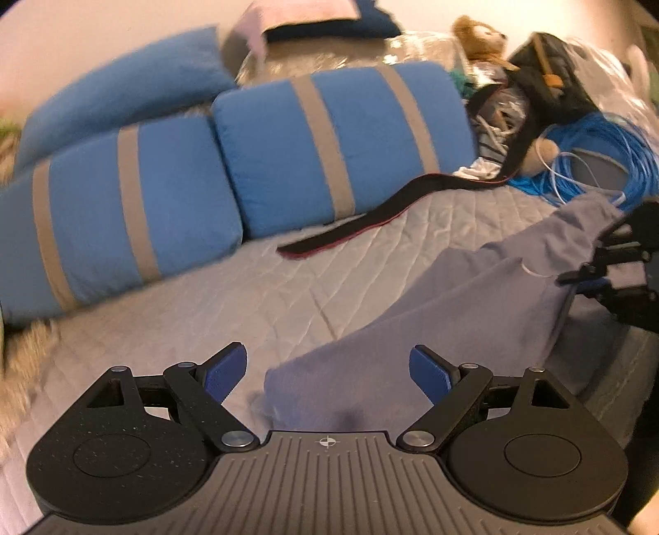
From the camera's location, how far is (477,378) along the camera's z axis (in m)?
0.08

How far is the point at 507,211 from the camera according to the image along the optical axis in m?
0.49

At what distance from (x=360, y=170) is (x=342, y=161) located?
4.2cm

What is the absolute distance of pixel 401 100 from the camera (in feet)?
1.91

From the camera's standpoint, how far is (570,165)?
0.51 m

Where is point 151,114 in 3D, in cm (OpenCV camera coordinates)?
(-39.4, -36.6, 53.2)

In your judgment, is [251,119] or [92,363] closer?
[92,363]

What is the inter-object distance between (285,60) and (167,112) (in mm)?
304

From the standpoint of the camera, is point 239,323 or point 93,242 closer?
point 239,323

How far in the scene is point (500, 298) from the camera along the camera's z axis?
264 millimetres

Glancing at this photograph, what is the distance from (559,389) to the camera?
0.07 m

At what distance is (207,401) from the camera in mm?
72

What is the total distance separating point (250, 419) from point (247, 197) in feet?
1.41

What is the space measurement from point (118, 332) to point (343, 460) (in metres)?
0.50

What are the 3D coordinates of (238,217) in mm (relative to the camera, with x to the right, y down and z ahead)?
(-171, -116, 567)

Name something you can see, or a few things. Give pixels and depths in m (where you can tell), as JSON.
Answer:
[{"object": "black strap", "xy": [391, 214], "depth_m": 0.561}, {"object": "black bag", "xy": [547, 78]}, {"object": "soft toy", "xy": [477, 37], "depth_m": 0.703}, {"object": "bed", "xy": [246, 296], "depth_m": 0.415}, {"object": "grey-lilac garment", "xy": [473, 312], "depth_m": 0.261}]

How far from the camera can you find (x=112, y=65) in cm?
47.7

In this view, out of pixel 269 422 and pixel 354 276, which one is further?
pixel 354 276
